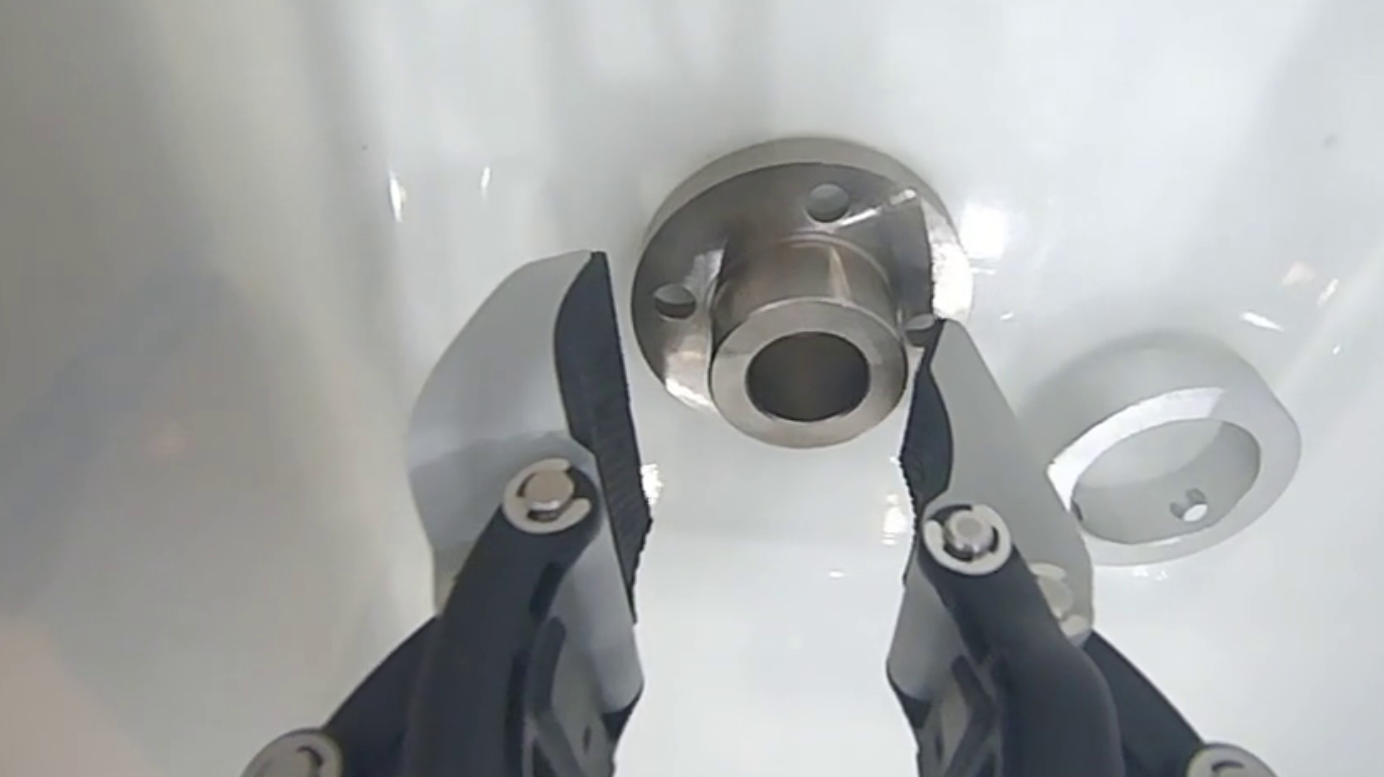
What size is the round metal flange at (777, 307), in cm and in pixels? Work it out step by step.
Physical size ≈ 4.8 cm
Opposite edges: (702, 408), (889, 158)
Size in the image = √((889 - 702)² + (408 - 158)²) = 312 px
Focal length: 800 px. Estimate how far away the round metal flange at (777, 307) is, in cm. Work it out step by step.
Distance from the camera = focal length · physical size / size in the image = 800 · 4.8 / 312 = 12.3 cm
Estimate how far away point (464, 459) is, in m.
0.10
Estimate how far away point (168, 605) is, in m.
0.12
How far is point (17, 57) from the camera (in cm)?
9.2
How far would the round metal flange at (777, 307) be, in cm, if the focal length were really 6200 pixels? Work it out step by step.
Distance from the camera = focal length · physical size / size in the image = 6200 · 4.8 / 312 = 95.4 cm
